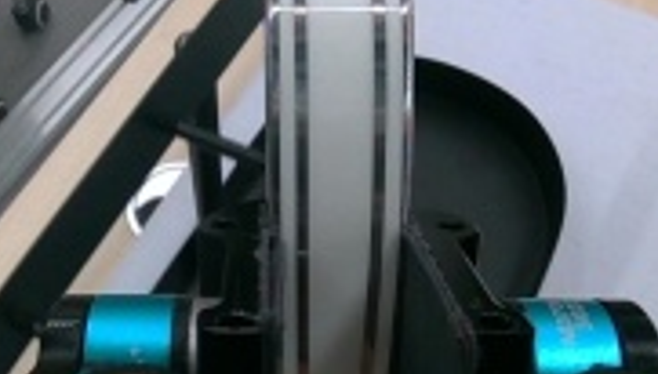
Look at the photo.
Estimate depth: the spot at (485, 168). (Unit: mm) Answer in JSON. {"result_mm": 428}
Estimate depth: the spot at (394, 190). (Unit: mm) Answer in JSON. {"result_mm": 94}
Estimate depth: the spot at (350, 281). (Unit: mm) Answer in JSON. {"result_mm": 94}
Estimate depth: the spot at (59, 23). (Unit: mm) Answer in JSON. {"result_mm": 1319}
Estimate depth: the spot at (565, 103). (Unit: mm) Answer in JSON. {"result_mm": 453}
